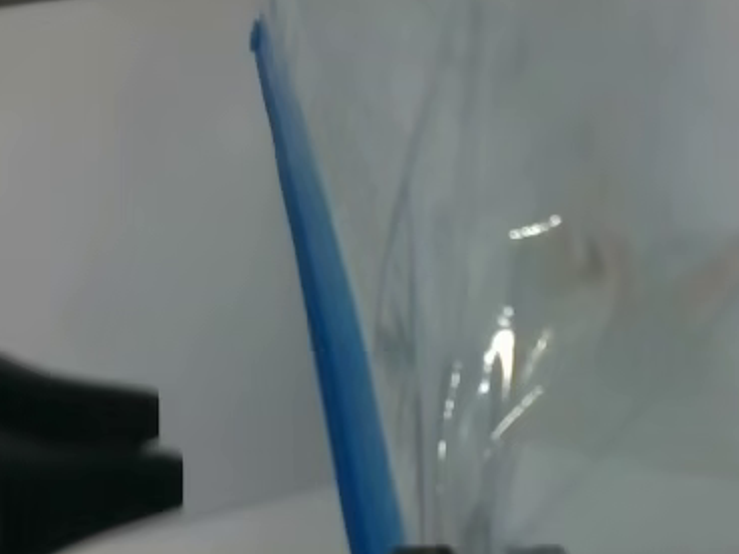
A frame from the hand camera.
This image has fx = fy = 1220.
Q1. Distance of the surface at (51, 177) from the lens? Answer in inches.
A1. about 20.7 inches

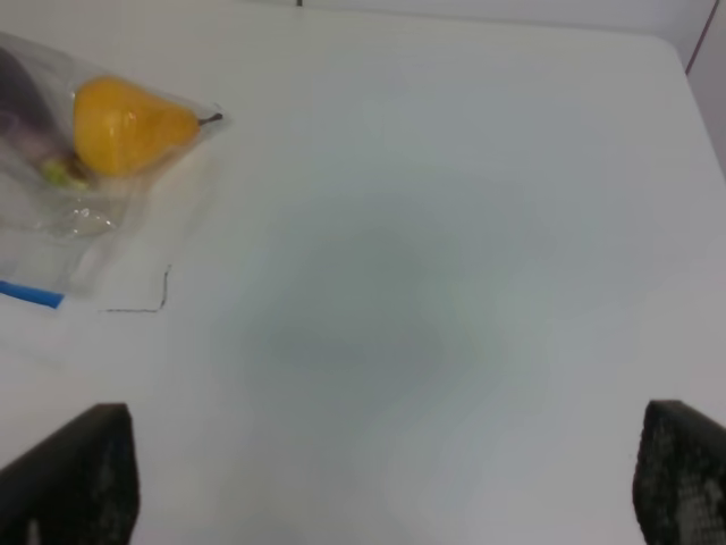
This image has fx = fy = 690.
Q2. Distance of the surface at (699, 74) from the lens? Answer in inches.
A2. about 27.9 inches

